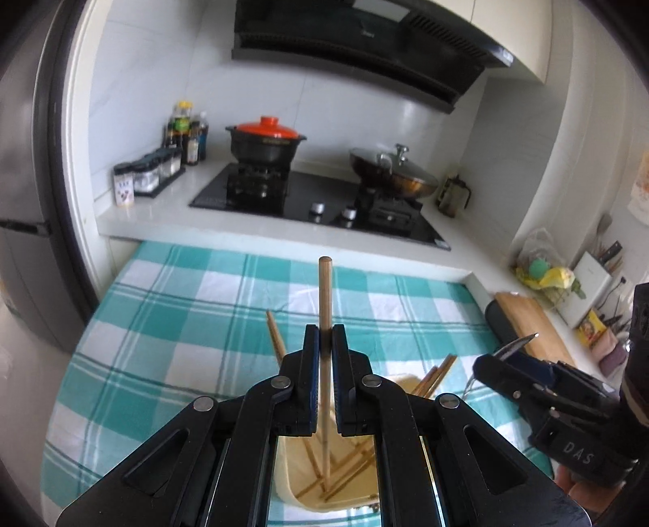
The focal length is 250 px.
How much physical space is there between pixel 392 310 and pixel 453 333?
15.6 cm

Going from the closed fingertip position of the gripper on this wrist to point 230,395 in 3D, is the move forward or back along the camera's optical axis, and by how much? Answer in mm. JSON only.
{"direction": "forward", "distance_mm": 170}

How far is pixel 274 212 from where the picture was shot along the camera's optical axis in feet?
2.04

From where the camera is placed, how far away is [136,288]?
38.8 cm

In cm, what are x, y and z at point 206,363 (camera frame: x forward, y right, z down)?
(32.6, -17.3, 14.2)

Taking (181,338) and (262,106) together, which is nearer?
(181,338)

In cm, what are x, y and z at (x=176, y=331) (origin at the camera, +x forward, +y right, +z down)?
(35.1, -23.9, 10.4)

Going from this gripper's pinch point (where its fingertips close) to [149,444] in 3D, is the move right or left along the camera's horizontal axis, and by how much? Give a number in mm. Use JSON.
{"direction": "left", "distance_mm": 47}

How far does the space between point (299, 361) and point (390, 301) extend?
473 mm

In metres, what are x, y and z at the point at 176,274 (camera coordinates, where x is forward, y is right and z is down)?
(0.447, -0.296, 0.012)

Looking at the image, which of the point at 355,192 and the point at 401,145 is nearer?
the point at 401,145

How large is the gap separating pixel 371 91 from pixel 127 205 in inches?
37.46

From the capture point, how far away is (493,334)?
0.52 m

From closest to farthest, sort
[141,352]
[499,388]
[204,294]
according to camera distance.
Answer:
[499,388] < [141,352] < [204,294]

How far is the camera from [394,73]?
2.282 feet

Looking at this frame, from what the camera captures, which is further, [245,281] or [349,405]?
[245,281]

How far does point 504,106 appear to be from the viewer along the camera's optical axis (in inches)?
26.51

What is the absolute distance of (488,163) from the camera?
81.5 centimetres

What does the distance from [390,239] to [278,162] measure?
1.299ft

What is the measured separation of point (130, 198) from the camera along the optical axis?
1.615 ft

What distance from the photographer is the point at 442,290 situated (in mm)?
617

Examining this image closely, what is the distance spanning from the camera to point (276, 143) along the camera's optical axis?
2.053ft

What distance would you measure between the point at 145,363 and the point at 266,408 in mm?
350

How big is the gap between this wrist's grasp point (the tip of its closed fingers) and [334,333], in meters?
0.02

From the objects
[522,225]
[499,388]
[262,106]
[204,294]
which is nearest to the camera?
[499,388]

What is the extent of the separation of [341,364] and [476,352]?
0.53 metres

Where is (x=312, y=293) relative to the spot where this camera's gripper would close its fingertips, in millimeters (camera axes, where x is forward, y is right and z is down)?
(373, -21, 15)
